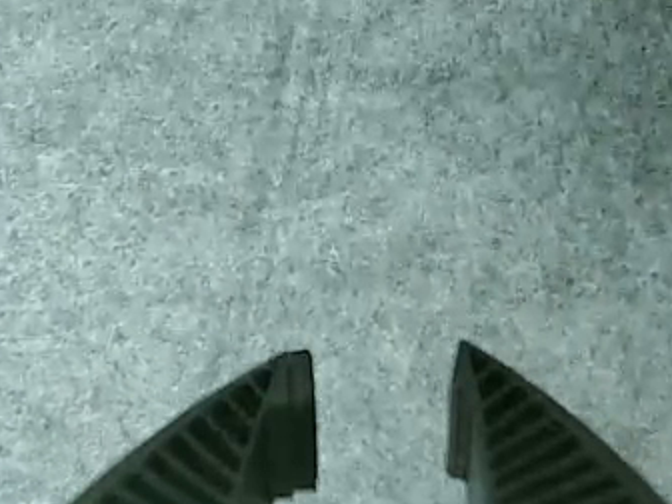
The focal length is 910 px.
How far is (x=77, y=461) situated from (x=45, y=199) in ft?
0.209

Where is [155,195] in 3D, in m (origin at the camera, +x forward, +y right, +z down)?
(0.215, -0.043, -0.013)

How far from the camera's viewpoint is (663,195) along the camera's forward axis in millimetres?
222

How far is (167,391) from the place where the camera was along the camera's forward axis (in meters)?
0.222

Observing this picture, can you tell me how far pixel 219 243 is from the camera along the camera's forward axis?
0.711 feet

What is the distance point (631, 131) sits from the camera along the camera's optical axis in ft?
0.715

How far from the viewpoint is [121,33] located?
0.210 m

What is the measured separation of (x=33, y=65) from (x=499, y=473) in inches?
6.12

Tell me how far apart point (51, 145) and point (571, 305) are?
0.131 meters

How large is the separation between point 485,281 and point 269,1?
0.279ft

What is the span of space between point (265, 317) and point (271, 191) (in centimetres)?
3.0

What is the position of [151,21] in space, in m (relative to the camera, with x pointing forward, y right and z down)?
(0.210, -0.043, -0.054)

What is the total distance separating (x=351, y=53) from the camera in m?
0.213

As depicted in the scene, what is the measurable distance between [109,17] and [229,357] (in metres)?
0.084

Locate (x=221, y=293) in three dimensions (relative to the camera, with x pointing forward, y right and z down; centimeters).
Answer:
(21.8, -2.7, 1.0)

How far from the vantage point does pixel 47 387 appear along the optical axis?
0.725 ft

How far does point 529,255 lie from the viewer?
22.3 centimetres

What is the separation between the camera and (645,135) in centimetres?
21.8
